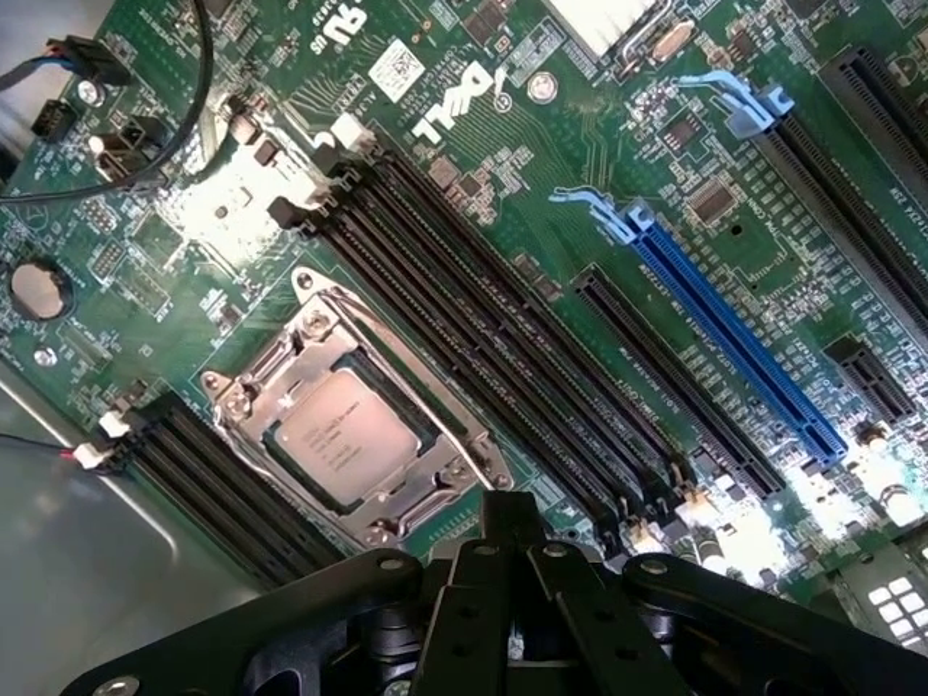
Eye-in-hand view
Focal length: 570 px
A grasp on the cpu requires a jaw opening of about 0.041 metres.
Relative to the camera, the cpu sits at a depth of 0.199 metres.
